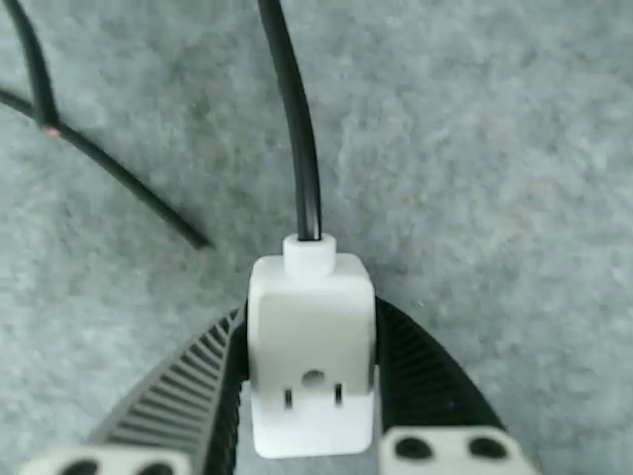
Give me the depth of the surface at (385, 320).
approx. 4.3 inches

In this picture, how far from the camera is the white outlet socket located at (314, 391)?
approx. 4.1 inches

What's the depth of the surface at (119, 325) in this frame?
approx. 5.6 inches

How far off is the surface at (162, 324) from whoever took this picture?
approx. 5.5 inches

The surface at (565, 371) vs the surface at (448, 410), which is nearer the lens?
the surface at (448, 410)

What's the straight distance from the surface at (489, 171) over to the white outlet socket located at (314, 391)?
approx. 2.7 inches

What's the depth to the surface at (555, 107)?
approx. 4.2 inches

